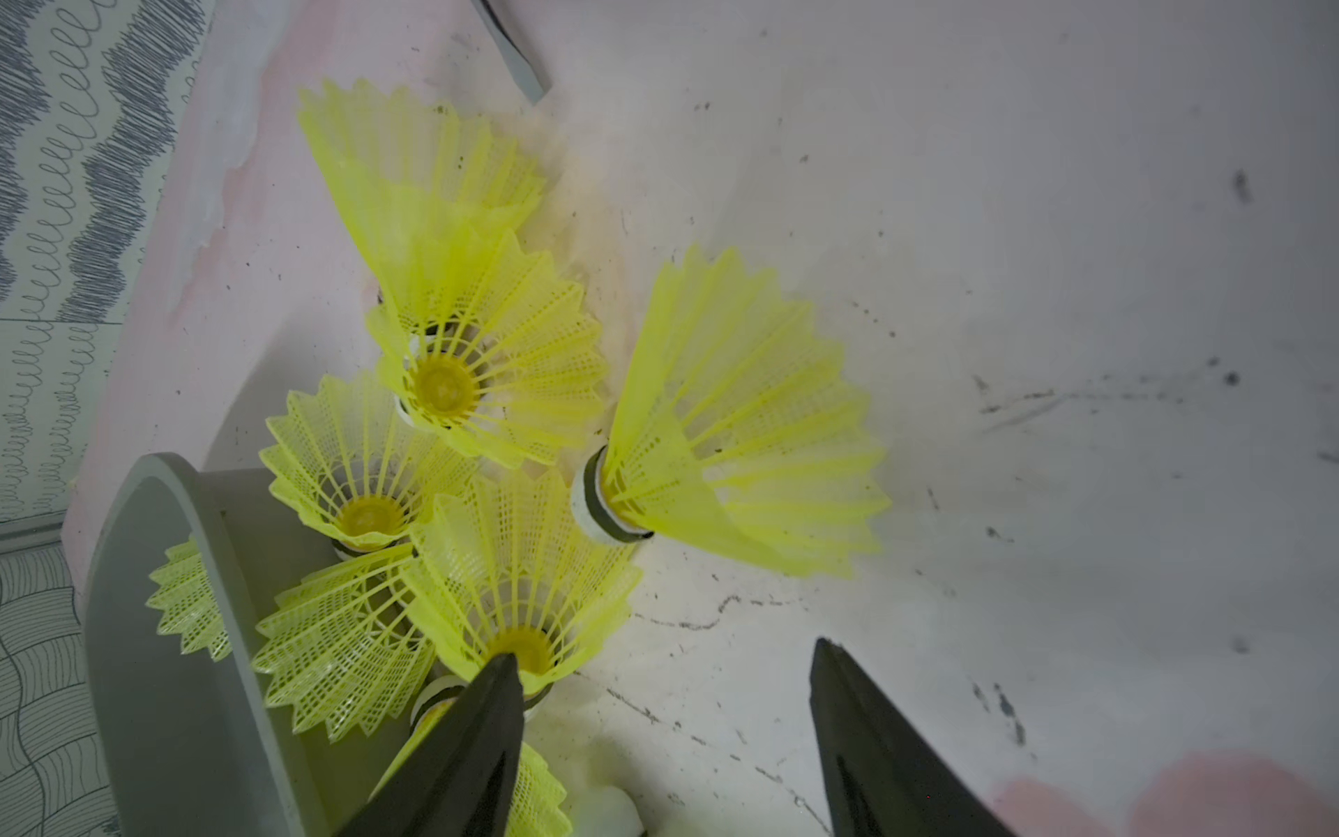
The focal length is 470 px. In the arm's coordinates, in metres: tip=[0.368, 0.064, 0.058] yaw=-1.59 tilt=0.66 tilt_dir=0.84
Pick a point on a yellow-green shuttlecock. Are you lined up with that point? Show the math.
Yellow-green shuttlecock: at (183, 597)
Going straight down, the gripper lands at: (744, 594)
Gap right in the picture ≈ -0.241 m
Gap up in the picture ≈ -0.035 m
Picture right, in the arm's axes = (cos(yaw), sin(yaw)) = (cos(-1.59), sin(-1.59)) = (-0.019, -1.000)
Picture up, in the arm's axes = (-sin(yaw), cos(yaw)) = (1.000, -0.019)
Move = gap right × picture right + gap up × picture up = -0.241 × (-0.019, -1.000) + (-0.035) × (1.000, -0.019) = (-0.030, 0.242) m
Target = tip + move = (0.368, 0.064) + (-0.030, 0.242) = (0.338, 0.306) m
Length of the move = √((-0.030)² + 0.242²) = 0.244 m
Lined up (within 0.02 m)? 0.244 ≥ 0.02, so no
